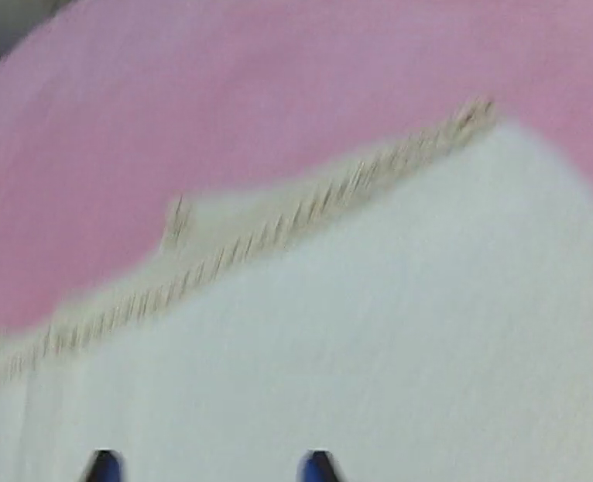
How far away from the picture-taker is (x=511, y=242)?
0.636 feet

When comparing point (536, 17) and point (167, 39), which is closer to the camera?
point (536, 17)

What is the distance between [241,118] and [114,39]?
44.9 centimetres

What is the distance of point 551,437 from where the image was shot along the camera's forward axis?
0.143 metres

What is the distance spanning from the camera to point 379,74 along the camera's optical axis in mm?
330

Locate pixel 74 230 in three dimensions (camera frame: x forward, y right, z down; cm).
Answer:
(37.2, -18.5, -1.4)

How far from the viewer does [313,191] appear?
0.247 m

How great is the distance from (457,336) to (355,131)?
0.164 meters

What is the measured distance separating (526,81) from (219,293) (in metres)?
0.236

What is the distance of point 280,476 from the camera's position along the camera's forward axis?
16.9 cm

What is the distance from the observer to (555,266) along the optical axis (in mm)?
181

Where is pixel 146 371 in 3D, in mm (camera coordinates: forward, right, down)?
(228, -76, 66)

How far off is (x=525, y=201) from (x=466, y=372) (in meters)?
0.086

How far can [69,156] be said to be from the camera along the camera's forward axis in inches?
18.50

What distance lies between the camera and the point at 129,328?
9.86 inches

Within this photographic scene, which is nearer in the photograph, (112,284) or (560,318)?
(560,318)

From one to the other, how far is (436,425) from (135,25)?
722 mm

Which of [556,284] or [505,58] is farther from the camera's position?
[505,58]

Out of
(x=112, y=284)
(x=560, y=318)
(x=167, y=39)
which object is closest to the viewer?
(x=560, y=318)

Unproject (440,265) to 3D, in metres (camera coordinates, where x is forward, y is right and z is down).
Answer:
(0.200, 0.063, 0.009)

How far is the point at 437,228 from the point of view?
21.0 cm

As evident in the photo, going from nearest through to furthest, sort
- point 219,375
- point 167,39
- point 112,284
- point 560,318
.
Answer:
point 560,318 → point 219,375 → point 112,284 → point 167,39

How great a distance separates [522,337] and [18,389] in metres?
0.288
